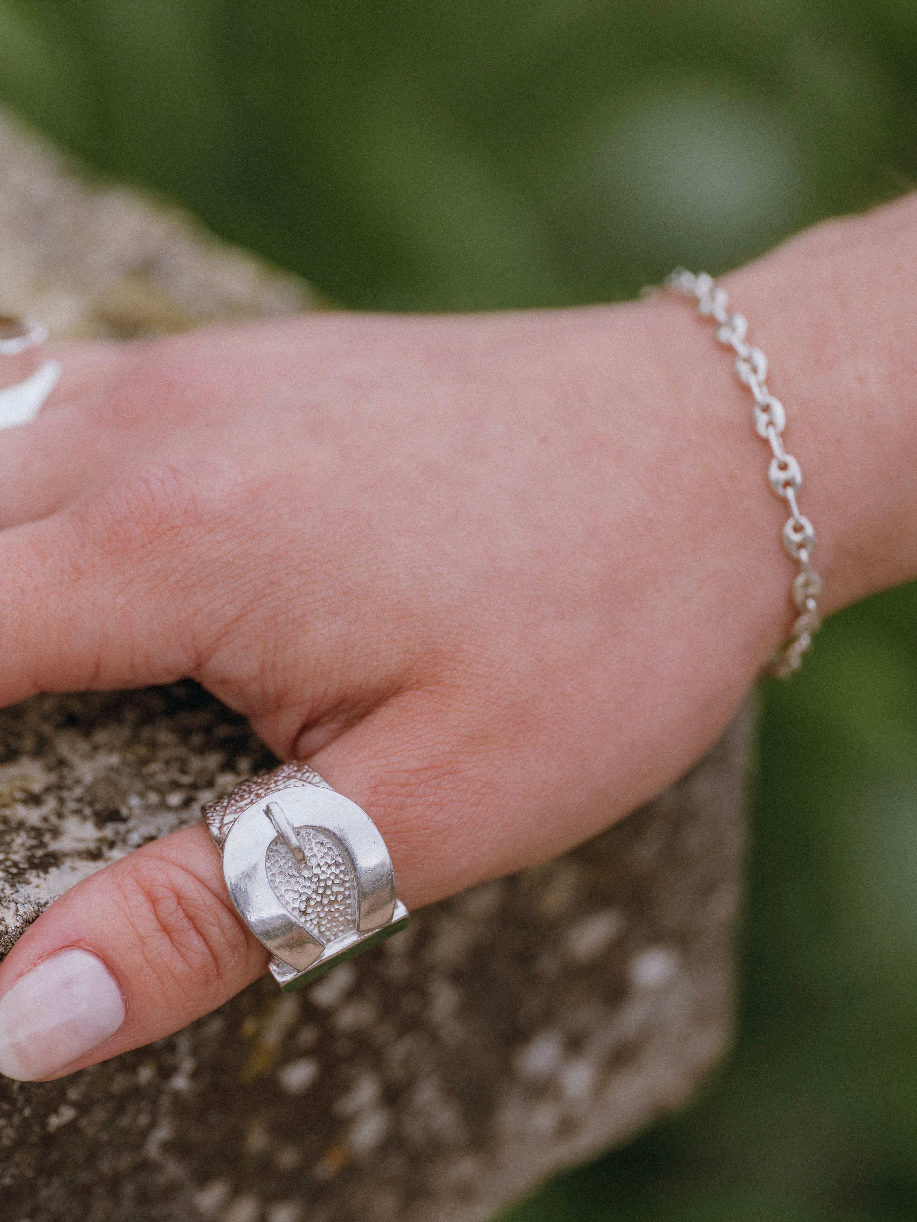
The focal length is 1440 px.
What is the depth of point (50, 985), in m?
0.17
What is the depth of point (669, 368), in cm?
22.2
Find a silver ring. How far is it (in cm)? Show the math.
Position in the image: (306, 871)
Opposite edges: (252, 779), (352, 957)
Span in the image = √((352 − 252)² + (957 − 779)²) = 204 px
Real span ≈ 2.6 cm
Distance from the camera = focal length × real span / span in the image = 1440 × 2.6 / 204 = 18.4 cm
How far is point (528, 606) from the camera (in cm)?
20.0
